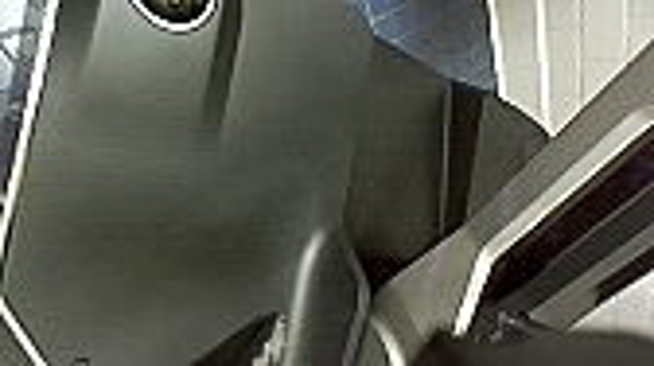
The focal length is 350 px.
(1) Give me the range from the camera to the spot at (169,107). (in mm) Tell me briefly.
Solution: Around 222 millimeters.
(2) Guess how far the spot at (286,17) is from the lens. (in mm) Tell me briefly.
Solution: Roughly 272 millimeters.
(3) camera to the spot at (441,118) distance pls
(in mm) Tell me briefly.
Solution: Depth: 461 millimeters.
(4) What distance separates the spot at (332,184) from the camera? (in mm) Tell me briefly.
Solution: Looks like 302 millimeters.
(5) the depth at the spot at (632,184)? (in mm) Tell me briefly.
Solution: Estimated at 201 millimeters.
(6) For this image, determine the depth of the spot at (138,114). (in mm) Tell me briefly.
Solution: 212 millimeters.
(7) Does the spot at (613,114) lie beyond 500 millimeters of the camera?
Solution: No
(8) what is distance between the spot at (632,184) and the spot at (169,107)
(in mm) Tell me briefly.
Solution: Looks like 283 millimeters.
